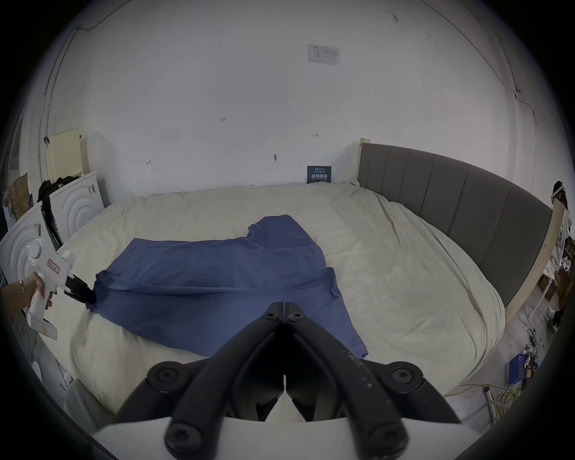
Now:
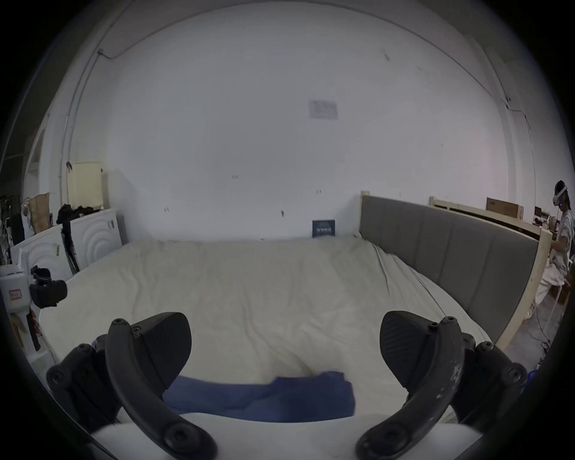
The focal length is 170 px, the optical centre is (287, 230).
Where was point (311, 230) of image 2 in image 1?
[305, 176]
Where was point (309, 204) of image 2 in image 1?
[304, 148]
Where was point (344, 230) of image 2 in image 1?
[340, 178]
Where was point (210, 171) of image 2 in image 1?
[196, 115]
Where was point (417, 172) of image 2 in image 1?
[418, 129]
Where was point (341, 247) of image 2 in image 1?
[339, 192]
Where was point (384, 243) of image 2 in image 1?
[386, 191]
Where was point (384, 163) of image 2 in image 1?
[385, 114]
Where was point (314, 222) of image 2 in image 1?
[310, 167]
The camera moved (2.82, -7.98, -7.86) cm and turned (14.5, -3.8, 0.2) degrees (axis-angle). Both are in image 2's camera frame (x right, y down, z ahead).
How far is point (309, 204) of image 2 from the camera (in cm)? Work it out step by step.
Same point in image 1: (304, 148)
Lens distortion: too large to triangulate
Depth by eye ≈ 124.8 cm
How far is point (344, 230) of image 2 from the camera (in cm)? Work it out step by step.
Same point in image 1: (340, 178)
Lens distortion: small
With the camera's turn undone = (340, 178) rotated by (-14.5, 3.8, -0.2) degrees = (350, 222)
Disparity in y = 222 − 230 = -8 px, too small to triangulate
Depth by eye ≈ 130.7 cm
